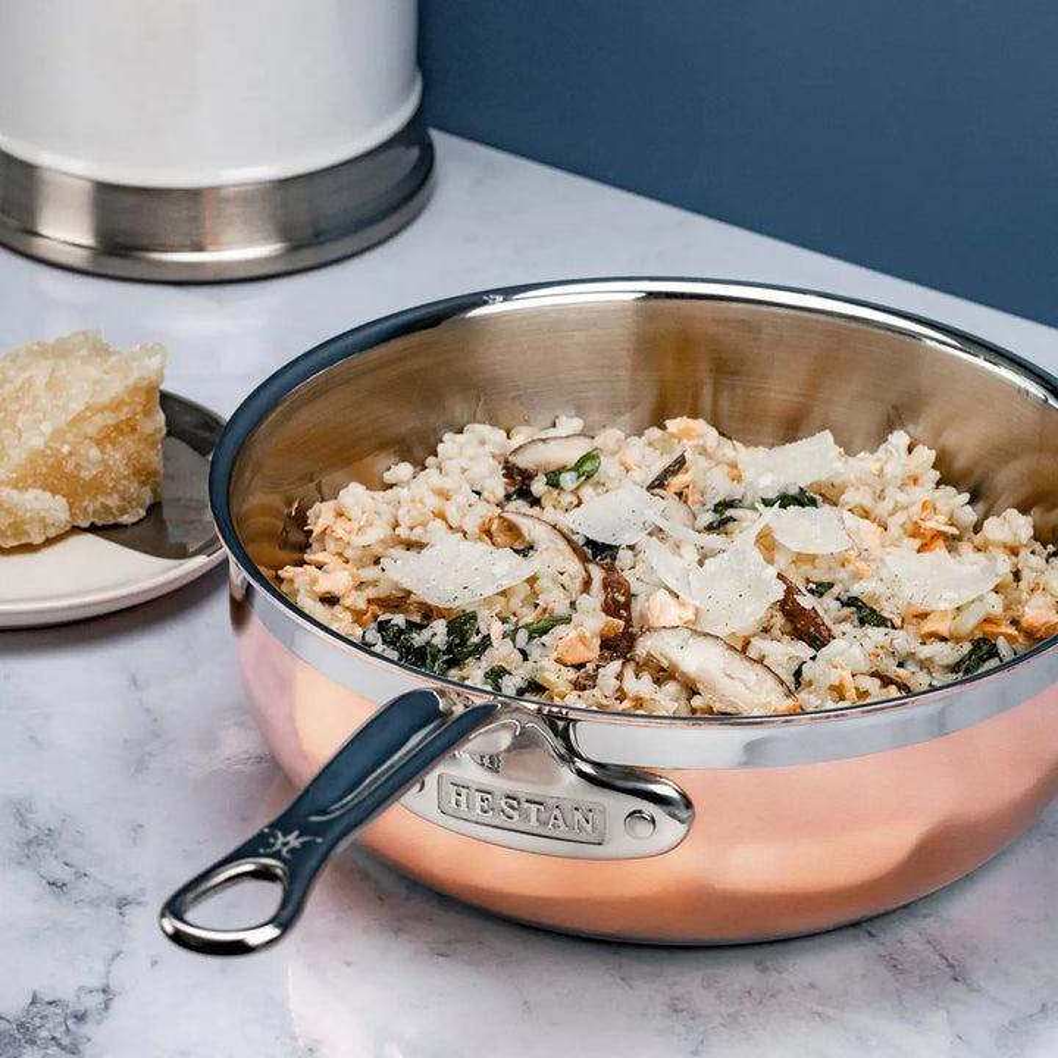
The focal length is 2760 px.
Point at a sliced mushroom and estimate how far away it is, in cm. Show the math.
Position in the image: (714, 670)
Edge pixels: (638, 637), (798, 707)
Size in the image = √((798 − 638)² + (707 − 637)²) = 175 px
Physical size ≈ 5.2 cm
Depth = focal length × physical size ÷ size in the image = 2760 × 5.2 ÷ 175 = 82.0 cm
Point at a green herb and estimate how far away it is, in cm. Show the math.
Position in the image: (429, 650)
Edge pixels: (379, 638), (488, 645)
Size in the image = √((488 − 379)² + (645 − 638)²) = 109 px
Physical size ≈ 3.5 cm
Depth = focal length × physical size ÷ size in the image = 2760 × 3.5 ÷ 109 = 88.6 cm
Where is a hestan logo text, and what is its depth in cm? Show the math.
Position in the image: (522, 811)
Edge pixels: (438, 794), (604, 828)
Size in the image = √((604 − 438)² + (828 − 794)²) = 169 px
Physical size ≈ 4.7 cm
Depth = focal length × physical size ÷ size in the image = 2760 × 4.7 ÷ 169 = 76.8 cm
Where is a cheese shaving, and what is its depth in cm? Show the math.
Position in the image: (457, 570)
Edge pixels: (384, 572), (535, 569)
Size in the image = √((535 − 384)² + (572 − 569)²) = 151 px
Physical size ≈ 4.9 cm
Depth = focal length × physical size ÷ size in the image = 2760 × 4.9 ÷ 151 = 89.6 cm
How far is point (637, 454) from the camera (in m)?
0.995
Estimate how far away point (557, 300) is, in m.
0.992
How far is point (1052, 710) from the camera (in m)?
0.784
